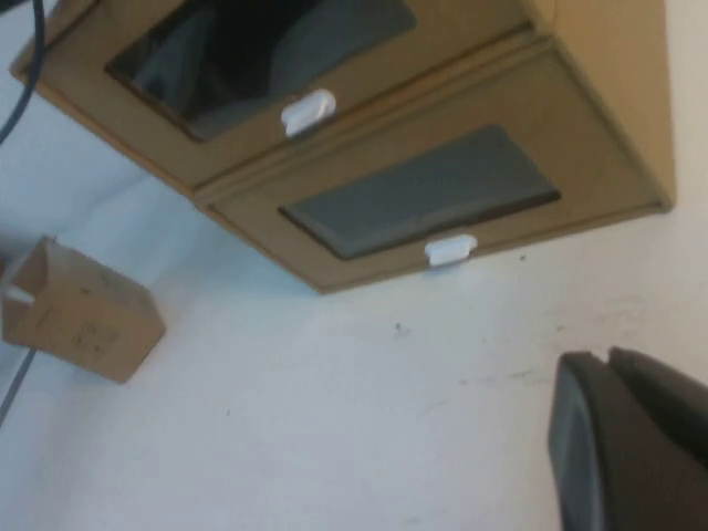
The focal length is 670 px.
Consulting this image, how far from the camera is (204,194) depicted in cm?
47.8

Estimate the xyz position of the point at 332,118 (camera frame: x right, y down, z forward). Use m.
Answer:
(-0.007, -0.088, 0.382)

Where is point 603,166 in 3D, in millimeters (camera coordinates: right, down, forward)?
(141, -58, 369)

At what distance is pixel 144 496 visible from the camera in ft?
1.985

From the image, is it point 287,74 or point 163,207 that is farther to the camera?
point 163,207

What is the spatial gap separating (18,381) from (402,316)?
2.433 feet

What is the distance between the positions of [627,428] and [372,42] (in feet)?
0.918

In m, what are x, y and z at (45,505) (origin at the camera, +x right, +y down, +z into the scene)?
(-0.325, 0.253, 0.733)

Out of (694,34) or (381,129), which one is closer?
(381,129)

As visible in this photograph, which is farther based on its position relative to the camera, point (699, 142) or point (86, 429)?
point (86, 429)

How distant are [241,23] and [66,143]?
909 mm

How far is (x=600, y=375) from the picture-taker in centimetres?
10.3

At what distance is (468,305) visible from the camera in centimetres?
45.9

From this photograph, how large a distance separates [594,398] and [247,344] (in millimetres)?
552

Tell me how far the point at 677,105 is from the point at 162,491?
0.503m

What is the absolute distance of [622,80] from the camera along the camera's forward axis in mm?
363

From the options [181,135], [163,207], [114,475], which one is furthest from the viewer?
[163,207]

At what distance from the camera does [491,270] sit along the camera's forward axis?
0.463m

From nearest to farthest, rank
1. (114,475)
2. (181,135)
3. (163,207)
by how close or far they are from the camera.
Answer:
1. (181,135)
2. (114,475)
3. (163,207)

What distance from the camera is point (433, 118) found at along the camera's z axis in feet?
1.191

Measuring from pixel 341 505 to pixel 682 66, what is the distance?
367mm

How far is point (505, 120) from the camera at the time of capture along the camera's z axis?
354 millimetres

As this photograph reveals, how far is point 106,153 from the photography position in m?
1.141
